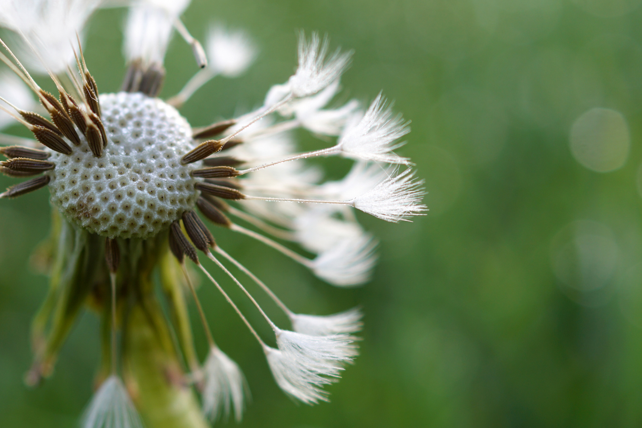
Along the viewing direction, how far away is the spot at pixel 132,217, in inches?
2.2 in
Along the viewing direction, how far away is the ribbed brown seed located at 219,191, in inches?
2.3 in
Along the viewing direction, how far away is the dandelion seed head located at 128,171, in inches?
2.2 in
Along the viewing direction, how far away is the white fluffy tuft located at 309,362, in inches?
2.3 in
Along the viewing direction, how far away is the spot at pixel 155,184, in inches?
2.3 in
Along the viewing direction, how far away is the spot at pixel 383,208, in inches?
2.3 in
